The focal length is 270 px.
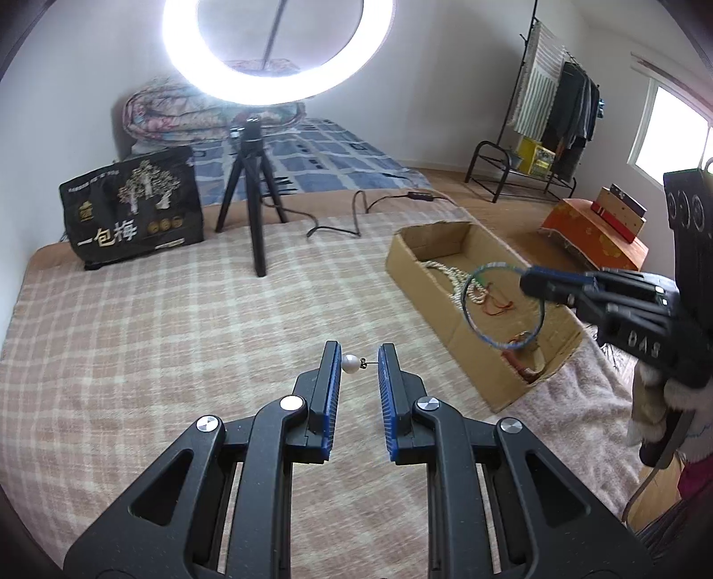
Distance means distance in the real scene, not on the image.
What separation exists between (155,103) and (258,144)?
0.787 m

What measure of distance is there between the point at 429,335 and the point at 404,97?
67.09 inches

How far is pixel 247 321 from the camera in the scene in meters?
0.285

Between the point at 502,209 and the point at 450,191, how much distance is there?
1.283ft

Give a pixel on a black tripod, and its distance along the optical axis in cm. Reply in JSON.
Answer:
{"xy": [254, 201], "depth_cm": 32.2}

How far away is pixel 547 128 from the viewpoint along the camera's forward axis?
5.462ft

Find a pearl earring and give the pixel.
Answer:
(350, 364)

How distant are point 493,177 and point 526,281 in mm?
2440

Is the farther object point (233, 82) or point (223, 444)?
point (233, 82)

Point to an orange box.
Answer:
(593,232)

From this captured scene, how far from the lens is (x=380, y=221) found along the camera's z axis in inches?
19.45

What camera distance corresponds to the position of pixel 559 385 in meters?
0.275

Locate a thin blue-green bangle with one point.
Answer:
(464, 299)

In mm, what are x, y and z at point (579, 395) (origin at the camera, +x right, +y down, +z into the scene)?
(310, 159, 263)

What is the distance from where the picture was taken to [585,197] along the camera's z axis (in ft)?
6.852

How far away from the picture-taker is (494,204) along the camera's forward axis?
166.0cm

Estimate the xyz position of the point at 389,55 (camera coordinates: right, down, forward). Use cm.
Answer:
(19.1, -134.5, 121.3)

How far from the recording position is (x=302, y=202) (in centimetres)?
50.2

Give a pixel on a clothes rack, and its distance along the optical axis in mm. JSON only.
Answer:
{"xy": [557, 103], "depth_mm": 1370}

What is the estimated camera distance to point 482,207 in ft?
5.084

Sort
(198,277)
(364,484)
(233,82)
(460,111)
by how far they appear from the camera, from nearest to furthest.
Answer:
(364,484) → (233,82) → (198,277) → (460,111)

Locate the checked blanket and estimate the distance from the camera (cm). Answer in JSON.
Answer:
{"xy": [178, 321], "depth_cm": 26.2}

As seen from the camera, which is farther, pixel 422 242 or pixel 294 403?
pixel 422 242
